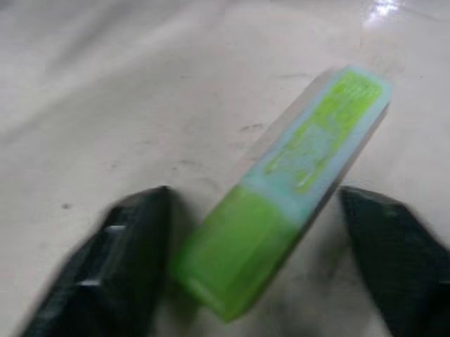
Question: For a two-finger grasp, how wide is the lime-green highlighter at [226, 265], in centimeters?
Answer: 2.5

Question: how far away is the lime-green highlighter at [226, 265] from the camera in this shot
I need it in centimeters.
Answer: 7.6

